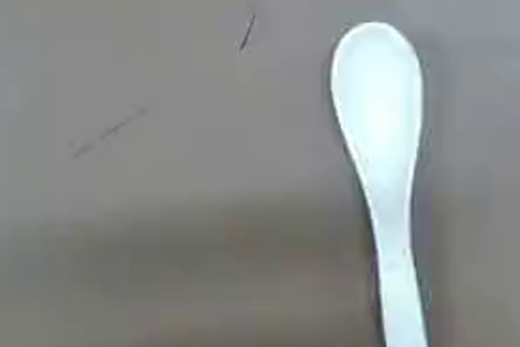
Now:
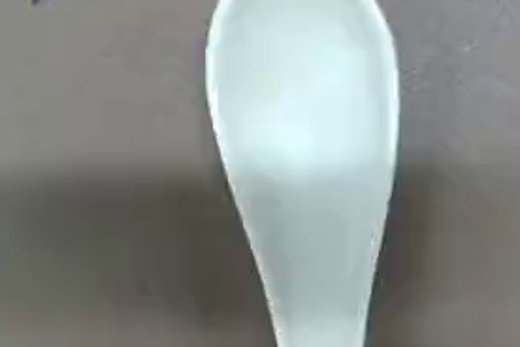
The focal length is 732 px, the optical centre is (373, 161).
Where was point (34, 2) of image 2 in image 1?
[241, 48]
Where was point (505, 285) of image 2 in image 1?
[479, 182]
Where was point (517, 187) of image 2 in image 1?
[482, 133]
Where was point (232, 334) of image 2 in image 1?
[344, 211]
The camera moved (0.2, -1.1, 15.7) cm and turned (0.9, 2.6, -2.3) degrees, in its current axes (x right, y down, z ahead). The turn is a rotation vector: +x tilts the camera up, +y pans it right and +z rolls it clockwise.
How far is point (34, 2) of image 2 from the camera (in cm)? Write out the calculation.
In image 1: (241, 48)
Lens distortion: small
Without the rotation = (241, 48) rotated by (-0.9, -2.6, 2.3) degrees = (211, 53)
Disparity in x = 211 - 34 = 177 px
Pixels from centre = 211 - 373 = -162 px
Depth = (focal length * move right - pixels from centre * move ahead) / disparity = (732 * 0.2 - (-162) * 15.7) / 177 = (146.4 - (-2543.4)) / 177 = 2689.8 / 177 = 15.2 cm
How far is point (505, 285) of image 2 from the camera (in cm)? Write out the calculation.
In image 1: (479, 182)
Lens distortion: small
Without the rotation = (479, 182) rotated by (-0.9, -2.6, 2.3) degrees = (444, 197)
Disparity in y = 197 - 285 = -88 px
Pixels from centre = 197 - 161 = 36 px
Depth = (focal length * move down - pixels from centre * move ahead) / disparity = (732 * (-1.1) - 36 * 15.7) / (-88) = (-805.2 - 565.2) / (-88) = -1370.4 / (-88) = 15.6 cm
